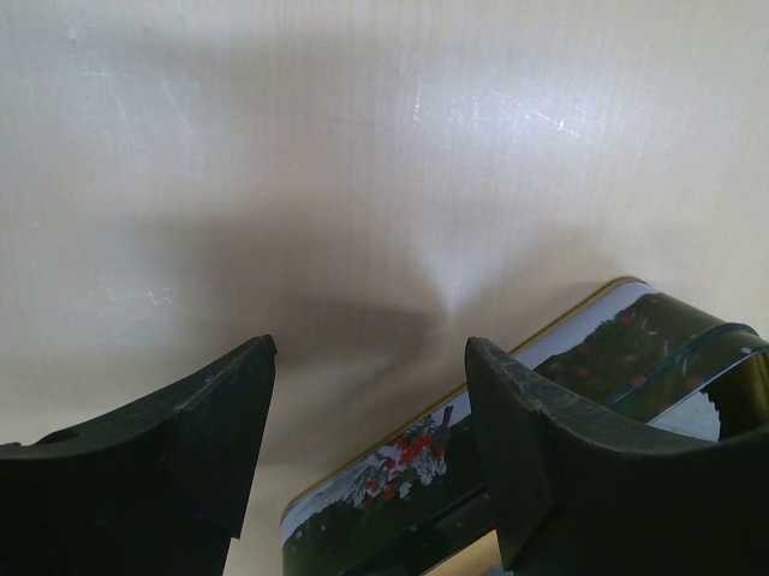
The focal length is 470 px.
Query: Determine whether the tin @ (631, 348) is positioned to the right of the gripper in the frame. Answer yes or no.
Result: Yes.
